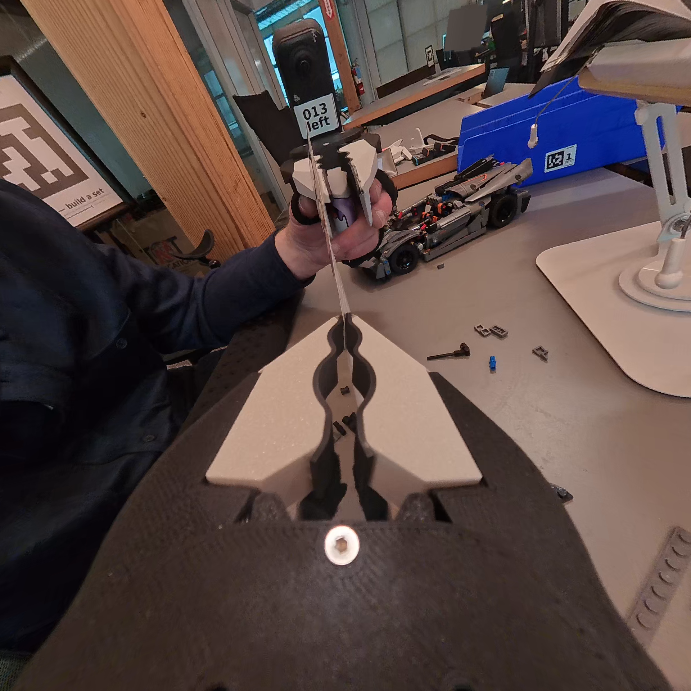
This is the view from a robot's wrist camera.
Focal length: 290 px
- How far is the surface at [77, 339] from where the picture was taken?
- I'd estimate 315mm.
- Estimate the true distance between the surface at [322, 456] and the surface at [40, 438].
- The distance is about 361mm.
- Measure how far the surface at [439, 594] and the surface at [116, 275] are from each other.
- Somewhere around 479mm.
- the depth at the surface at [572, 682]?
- 37mm, roughly.
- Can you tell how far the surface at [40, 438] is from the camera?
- Around 279mm.
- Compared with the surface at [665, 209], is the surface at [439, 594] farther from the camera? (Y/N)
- N
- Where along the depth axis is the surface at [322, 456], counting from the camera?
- Looks like 70mm.
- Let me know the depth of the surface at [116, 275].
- It's roughly 381mm from the lens.
